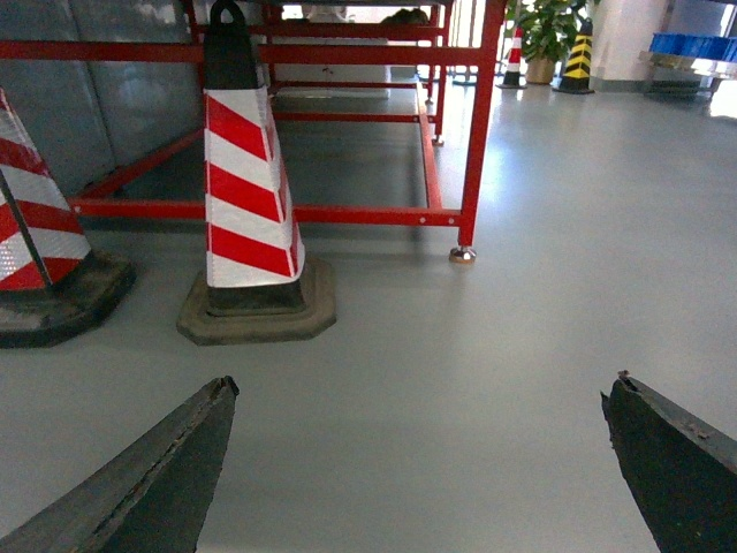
The camera sees pixel 251,136 at a depth of 91.5 centimeters.
The camera sees pixel 620,425 at a depth of 9.3 centimeters.
For pixel 48,212 versus pixel 160,451, the deeper object is pixel 48,212.
From the lens, pixel 91,278 is about 113.7 centimeters away.
The distance between the lens and pixel 259,196 is 96.4 centimeters.
As far as I can tell, pixel 103,500 is 6.7 centimeters from the camera.
